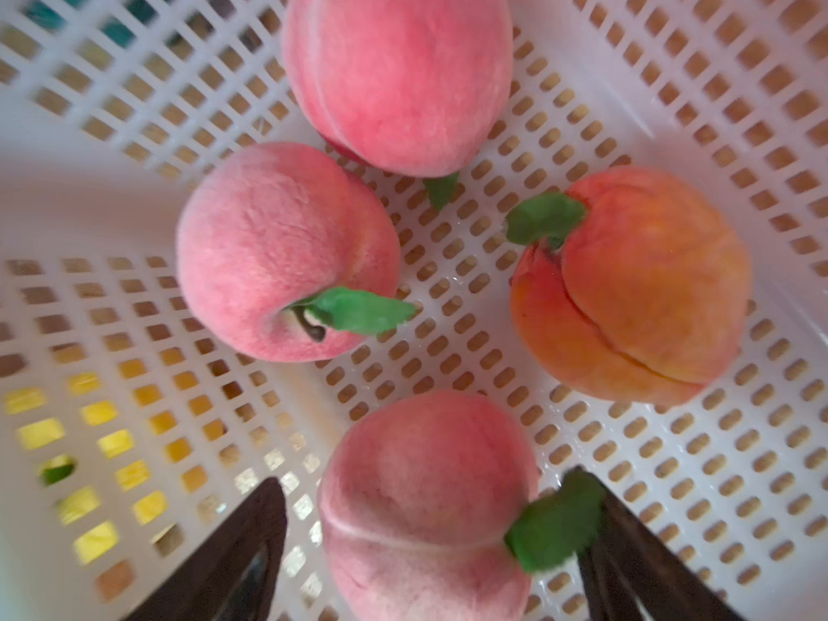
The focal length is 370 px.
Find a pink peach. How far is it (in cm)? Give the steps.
Position in the image: (414, 448)
Opposite edges: (318, 505), (525, 505)
Size in pixels = 525 - 318 = 207 px
Physical size ~ 5.5 cm
Depth = focal length * physical size / size in pixels = 370 * 5.5 / 207 = 9.8 cm
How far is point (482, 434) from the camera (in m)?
0.099
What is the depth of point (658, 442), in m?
0.152
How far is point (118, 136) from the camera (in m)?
0.137
